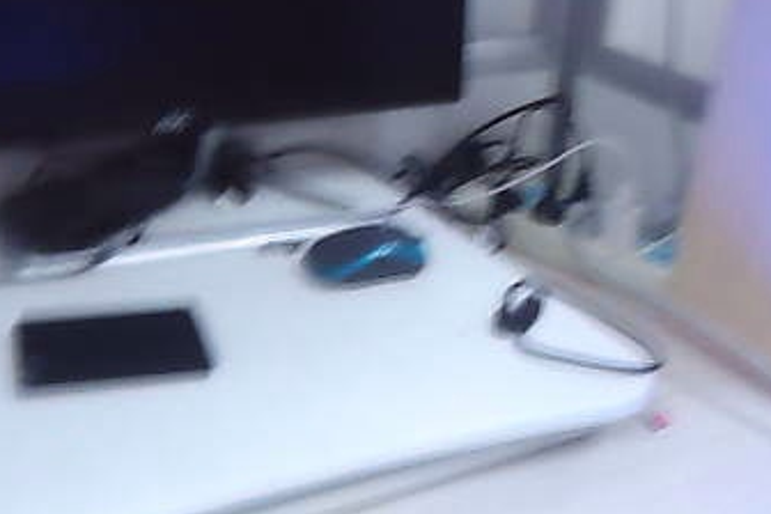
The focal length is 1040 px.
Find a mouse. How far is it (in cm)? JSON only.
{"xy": [372, 253], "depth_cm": 79.5}
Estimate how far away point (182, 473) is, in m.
0.586
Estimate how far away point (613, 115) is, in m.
1.088
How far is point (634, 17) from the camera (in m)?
1.038
